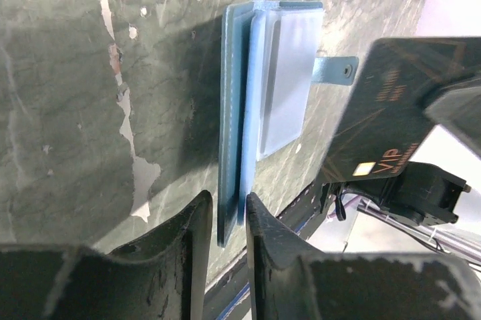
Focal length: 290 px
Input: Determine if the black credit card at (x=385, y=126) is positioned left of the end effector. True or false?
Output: false
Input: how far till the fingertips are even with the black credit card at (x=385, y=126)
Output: 1.8 centimeters
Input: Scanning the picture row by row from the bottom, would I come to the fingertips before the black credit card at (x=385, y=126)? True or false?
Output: true
